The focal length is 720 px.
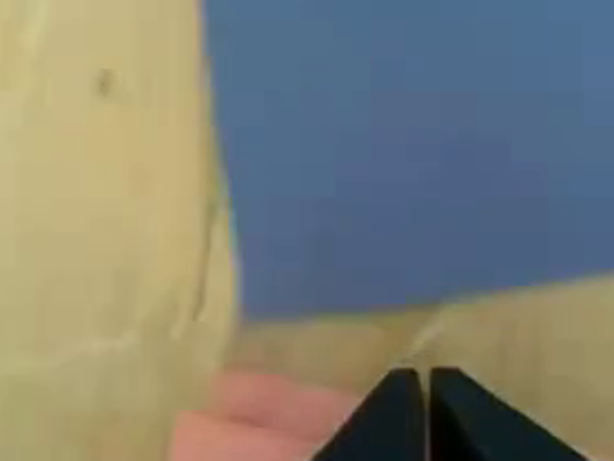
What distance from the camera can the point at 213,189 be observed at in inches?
4.77

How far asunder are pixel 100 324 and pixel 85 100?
0.038 m

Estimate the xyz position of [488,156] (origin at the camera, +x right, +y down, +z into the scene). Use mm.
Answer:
(30, -12, 116)

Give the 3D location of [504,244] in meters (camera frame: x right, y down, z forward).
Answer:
(0.032, 0.002, 0.114)

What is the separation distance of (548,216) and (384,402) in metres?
0.044

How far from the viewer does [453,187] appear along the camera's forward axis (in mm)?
116

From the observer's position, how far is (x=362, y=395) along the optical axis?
11.4cm

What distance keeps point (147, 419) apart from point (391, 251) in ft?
0.160

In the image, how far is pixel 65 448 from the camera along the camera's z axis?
0.119m

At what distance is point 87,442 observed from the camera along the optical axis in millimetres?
118

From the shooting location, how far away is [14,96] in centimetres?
12.8

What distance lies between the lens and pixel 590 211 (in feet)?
0.372

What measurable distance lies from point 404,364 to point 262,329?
0.024 metres

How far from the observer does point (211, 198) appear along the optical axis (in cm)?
12.1

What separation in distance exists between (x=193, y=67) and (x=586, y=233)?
2.77 inches

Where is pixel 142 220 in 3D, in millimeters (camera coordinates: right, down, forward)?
(-27, -1, 122)

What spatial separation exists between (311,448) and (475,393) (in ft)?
0.104

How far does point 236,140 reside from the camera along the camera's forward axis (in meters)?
0.122
